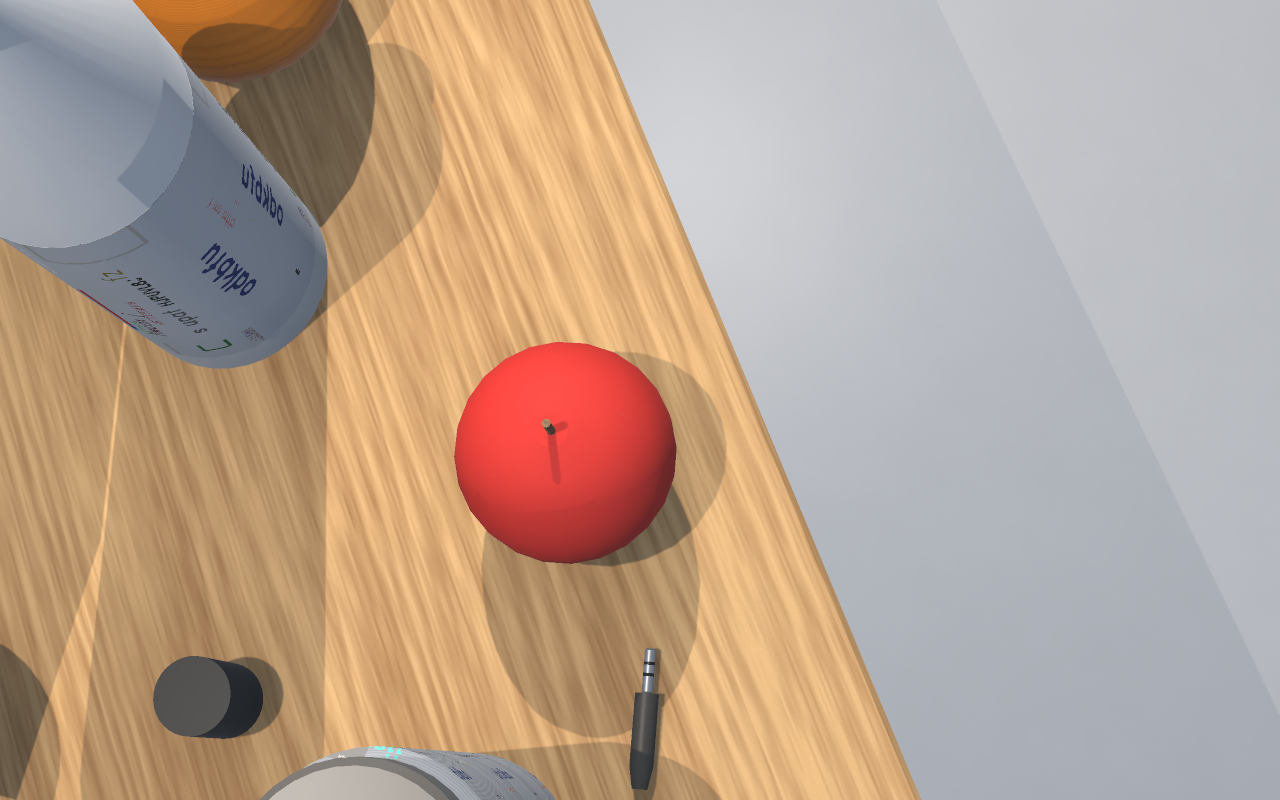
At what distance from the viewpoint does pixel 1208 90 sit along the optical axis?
55.64 inches

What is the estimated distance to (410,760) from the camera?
0.376m

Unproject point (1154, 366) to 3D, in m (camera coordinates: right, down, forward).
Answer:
(0.443, -0.029, 1.360)

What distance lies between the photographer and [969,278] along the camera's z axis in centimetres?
139.3

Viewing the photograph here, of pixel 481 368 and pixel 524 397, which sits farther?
pixel 481 368

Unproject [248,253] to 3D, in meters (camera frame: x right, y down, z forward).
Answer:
(-0.118, -0.044, 0.474)

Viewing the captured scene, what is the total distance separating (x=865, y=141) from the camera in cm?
143.1

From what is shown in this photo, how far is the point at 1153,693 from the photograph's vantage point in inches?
51.10

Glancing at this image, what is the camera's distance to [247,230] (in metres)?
0.468

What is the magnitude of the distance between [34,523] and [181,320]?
0.103 metres

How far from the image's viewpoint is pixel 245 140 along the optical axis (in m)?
0.470

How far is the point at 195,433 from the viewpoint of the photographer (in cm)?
53.3

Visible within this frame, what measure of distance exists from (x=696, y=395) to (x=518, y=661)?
10.4 centimetres

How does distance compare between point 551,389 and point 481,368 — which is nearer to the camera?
point 551,389

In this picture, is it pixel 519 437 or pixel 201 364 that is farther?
pixel 201 364

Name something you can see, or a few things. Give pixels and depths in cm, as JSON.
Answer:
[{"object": "cap", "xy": [207, 698], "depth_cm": 48.0}]

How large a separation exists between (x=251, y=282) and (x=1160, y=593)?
1017 mm

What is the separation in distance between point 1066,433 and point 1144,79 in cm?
33.6
